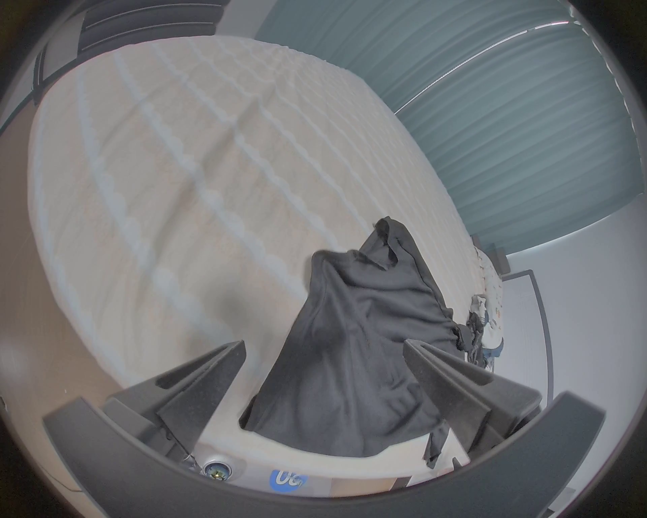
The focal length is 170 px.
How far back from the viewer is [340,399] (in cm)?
14.2

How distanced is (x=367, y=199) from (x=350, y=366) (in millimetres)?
255

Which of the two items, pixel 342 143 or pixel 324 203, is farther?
pixel 342 143

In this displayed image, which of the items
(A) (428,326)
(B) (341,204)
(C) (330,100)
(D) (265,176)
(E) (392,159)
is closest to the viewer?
(D) (265,176)

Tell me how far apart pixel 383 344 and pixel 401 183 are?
41.1 cm

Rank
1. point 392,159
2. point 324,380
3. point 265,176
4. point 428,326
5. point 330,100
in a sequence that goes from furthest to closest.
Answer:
point 392,159 → point 330,100 → point 428,326 → point 265,176 → point 324,380

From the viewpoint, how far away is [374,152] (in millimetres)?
384

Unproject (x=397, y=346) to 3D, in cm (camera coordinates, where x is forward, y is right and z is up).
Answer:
(21.5, 10.3, -12.1)

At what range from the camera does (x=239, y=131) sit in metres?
0.170

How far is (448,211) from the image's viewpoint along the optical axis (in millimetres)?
792

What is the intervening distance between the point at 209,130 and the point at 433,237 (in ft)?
1.849

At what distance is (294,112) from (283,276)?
0.282m

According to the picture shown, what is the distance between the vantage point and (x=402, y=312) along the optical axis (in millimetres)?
242

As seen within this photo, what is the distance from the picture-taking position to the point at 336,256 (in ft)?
0.579

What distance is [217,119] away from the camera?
0.153 meters

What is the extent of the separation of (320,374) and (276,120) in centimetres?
32.7

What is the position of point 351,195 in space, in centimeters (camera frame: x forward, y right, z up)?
(26.5, 4.6, 10.0)

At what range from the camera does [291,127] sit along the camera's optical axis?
22.9 centimetres

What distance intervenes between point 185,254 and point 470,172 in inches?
69.44

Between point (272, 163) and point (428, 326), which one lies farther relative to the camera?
point (428, 326)

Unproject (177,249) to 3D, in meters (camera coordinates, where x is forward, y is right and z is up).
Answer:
(0.111, -0.112, 0.007)

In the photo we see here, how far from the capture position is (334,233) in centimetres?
21.7

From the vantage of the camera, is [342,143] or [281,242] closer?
[281,242]
